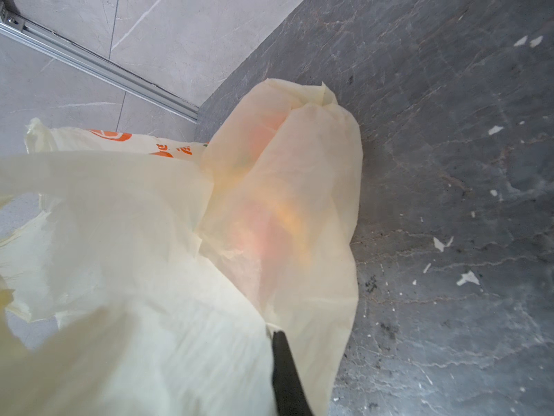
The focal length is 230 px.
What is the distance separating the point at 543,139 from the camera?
0.135 metres

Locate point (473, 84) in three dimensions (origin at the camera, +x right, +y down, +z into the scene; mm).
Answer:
(137, -81, 165)

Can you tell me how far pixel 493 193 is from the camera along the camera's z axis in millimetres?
146

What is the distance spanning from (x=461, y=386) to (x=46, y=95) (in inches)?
32.36

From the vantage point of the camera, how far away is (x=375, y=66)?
0.756ft

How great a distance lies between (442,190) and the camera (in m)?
0.167

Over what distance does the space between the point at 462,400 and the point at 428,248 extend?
0.276 feet

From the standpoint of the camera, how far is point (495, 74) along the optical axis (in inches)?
6.19

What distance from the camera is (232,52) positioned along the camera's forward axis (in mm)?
496

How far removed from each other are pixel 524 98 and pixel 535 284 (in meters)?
0.102

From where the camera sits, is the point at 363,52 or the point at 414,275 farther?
the point at 363,52

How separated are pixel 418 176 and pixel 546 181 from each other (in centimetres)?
6.4

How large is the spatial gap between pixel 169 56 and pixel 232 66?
147 millimetres

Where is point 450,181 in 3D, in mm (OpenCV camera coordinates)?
(121, -17, 164)

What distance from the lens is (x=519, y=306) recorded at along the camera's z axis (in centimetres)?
12.9

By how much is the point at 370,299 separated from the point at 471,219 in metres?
0.089

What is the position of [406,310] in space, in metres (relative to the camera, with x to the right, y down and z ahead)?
(0.093, 0.070, 0.170)

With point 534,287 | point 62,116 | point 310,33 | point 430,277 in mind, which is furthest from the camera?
point 62,116

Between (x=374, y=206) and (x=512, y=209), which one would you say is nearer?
(x=512, y=209)

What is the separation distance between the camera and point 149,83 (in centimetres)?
63.8

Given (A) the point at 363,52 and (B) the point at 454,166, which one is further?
(A) the point at 363,52

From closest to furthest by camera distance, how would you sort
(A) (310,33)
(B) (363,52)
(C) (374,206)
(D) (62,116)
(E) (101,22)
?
(C) (374,206) → (B) (363,52) → (A) (310,33) → (E) (101,22) → (D) (62,116)

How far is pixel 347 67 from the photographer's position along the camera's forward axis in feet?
0.851
